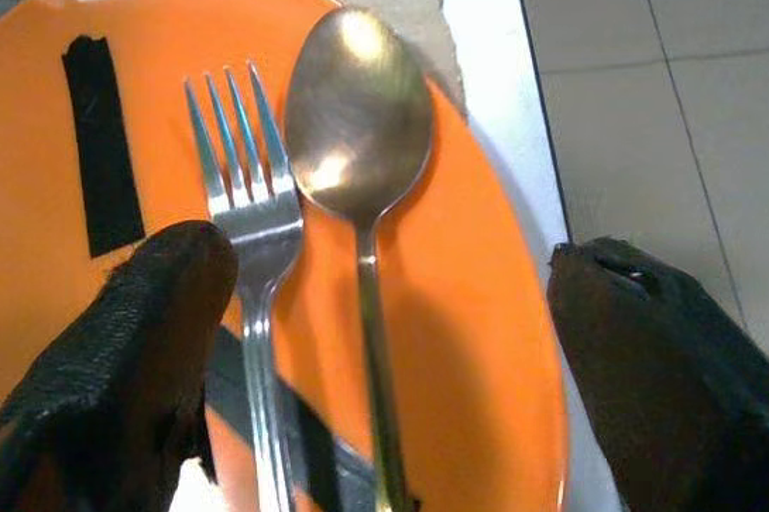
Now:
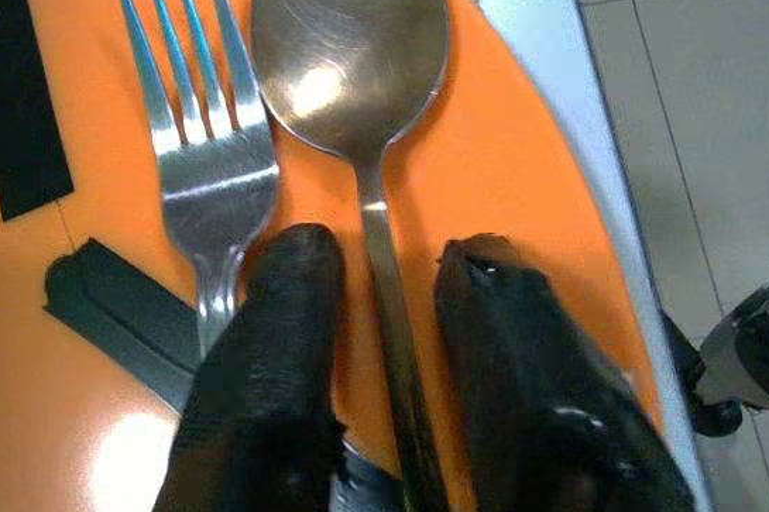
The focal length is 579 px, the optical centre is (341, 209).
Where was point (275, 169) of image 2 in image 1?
[300, 224]
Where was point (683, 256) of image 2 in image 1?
hidden
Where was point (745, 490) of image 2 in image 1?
out of view
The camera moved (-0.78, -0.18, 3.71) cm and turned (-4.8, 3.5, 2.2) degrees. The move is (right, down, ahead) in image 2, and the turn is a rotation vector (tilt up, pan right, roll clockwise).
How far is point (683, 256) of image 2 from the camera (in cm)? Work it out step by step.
Same point in image 1: hidden, so can't triangulate
Estimated depth: about 75.6 cm
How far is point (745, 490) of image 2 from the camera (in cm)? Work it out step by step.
Same point in image 1: out of view, so can't triangulate
Estimated depth: about 72.5 cm
